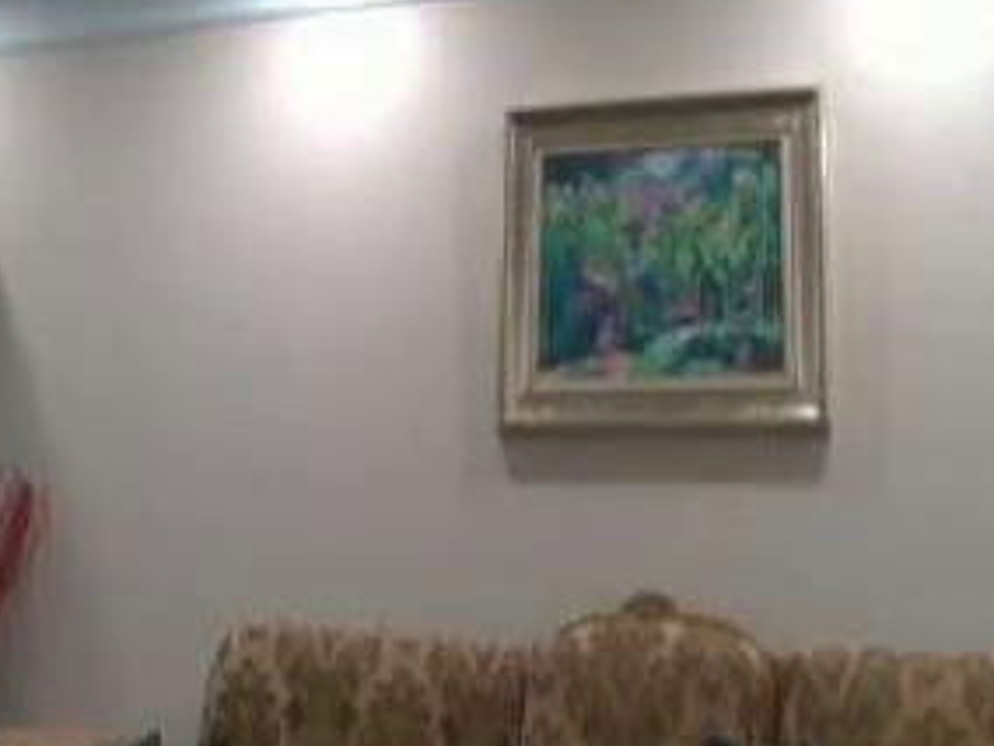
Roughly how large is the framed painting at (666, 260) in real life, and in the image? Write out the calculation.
Actual span ≈ 74.8 cm
Edge pixels: (505, 260), (820, 260)
Apparent span = 820 - 505 = 315 px
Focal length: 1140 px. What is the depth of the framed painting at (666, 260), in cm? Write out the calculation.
Distance = focal length × actual span / apparent span = 1140 × 74.8 / 315 = 270.7 cm
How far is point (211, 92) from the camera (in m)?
3.242
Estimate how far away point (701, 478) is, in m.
2.647
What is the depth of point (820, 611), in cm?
251.3
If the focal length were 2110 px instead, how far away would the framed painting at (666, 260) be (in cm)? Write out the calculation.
Distance = focal length × actual span / apparent span = 2110 × 74.8 / 315 = 501.0 cm
